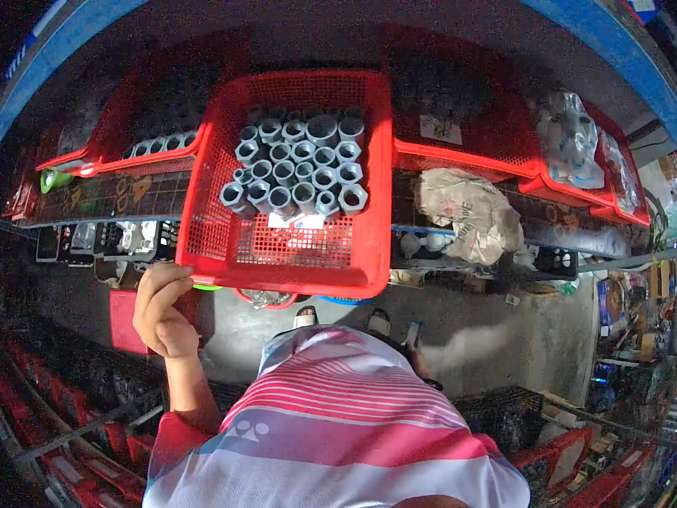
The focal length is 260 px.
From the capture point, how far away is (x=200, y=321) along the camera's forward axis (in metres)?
1.189

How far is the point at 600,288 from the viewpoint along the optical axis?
54.33 inches

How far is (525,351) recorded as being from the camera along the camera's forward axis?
4.034ft

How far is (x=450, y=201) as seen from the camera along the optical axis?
0.380 meters

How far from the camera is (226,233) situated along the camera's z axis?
397mm

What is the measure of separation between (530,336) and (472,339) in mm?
460

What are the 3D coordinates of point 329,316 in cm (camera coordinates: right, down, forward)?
(-4.8, 30.7, 125.7)

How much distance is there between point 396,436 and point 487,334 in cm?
136.5

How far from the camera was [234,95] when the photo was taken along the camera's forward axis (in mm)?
376

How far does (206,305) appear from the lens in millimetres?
1191

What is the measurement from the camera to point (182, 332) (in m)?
0.189

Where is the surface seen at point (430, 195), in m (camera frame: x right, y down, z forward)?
(0.147, -0.095, 0.394)

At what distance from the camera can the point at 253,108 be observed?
0.376 meters

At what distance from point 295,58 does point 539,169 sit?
471 mm

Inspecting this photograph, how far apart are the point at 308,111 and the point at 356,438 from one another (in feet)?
1.414

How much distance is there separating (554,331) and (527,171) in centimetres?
164.8

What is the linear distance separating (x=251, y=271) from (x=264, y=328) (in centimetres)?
96.7

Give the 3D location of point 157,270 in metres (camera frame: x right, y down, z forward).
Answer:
(-0.157, 0.013, 0.186)
